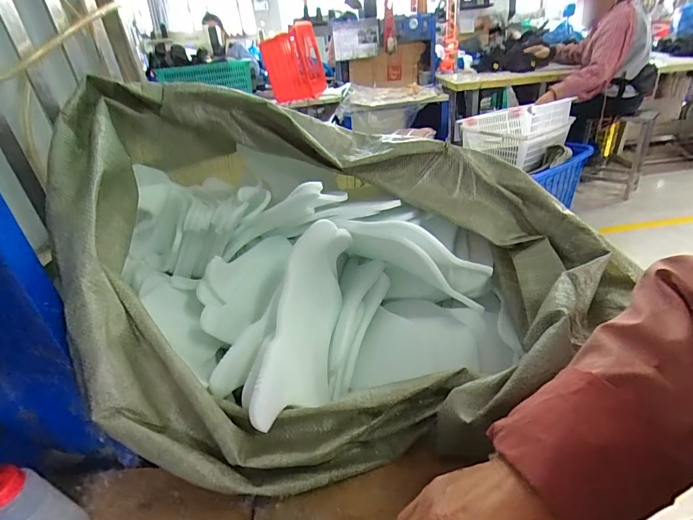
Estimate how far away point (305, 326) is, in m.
0.426
